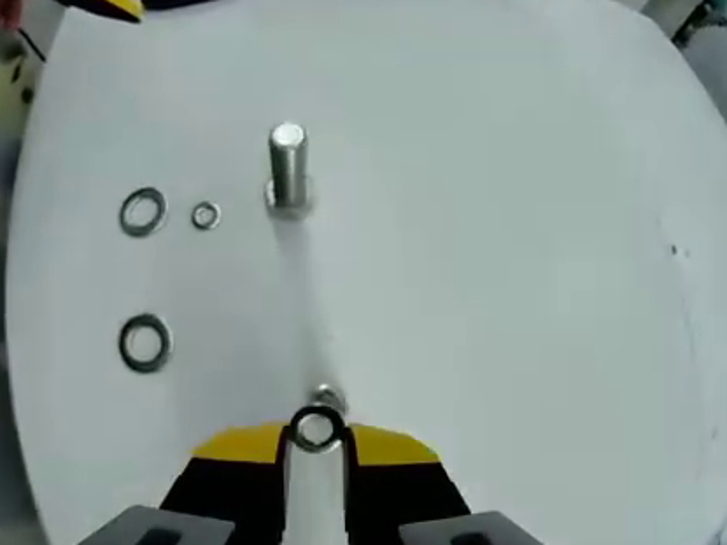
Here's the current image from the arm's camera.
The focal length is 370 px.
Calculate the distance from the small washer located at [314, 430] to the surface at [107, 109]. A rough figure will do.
11 in
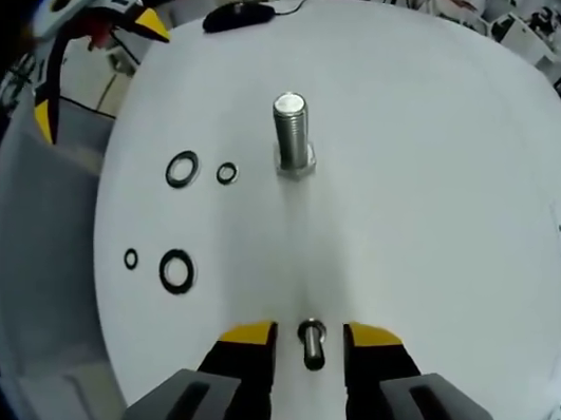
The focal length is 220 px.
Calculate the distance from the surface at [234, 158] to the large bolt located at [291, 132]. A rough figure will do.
3 in
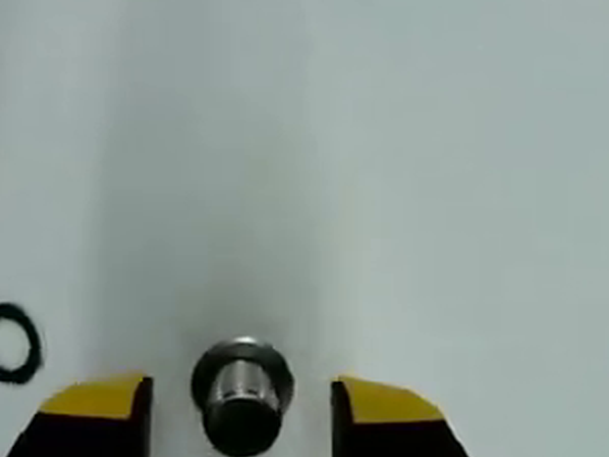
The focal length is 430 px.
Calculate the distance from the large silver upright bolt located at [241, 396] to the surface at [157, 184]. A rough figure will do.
4 in
